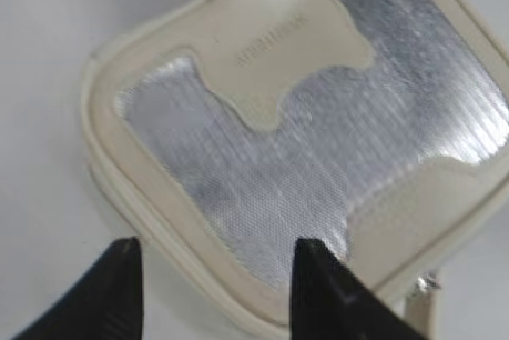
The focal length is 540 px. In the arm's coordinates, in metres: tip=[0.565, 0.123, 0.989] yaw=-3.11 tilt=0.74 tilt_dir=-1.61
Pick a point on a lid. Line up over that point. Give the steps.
Lid: pixel (329, 99)
Spot straight below the gripper: (185, 323)
Error right in the picture ≈ 0.059 m
Error up in the picture ≈ 0.090 m
Picture right, in the arm's axes = (cos(yaw), sin(yaw)) = (cos(-3.11), sin(-3.11)) = (-1.000, -0.032)
Picture up, in the arm's axes = (-sin(yaw), cos(yaw)) = (0.032, -1.000)
Move = error right * picture right + error up * picture up = 0.059 * (-1.000, -0.032) + 0.090 * (0.032, -1.000) = (-0.056, -0.092) m
Target = tip + move = (0.565, 0.123) + (-0.056, -0.092) = (0.509, 0.031) m
Length of the move = sqrt((-0.056)^2 + (-0.092)^2) = 0.108 m
Lined up before moving (within 0.02 m)? 0.108 >= 0.02, so no
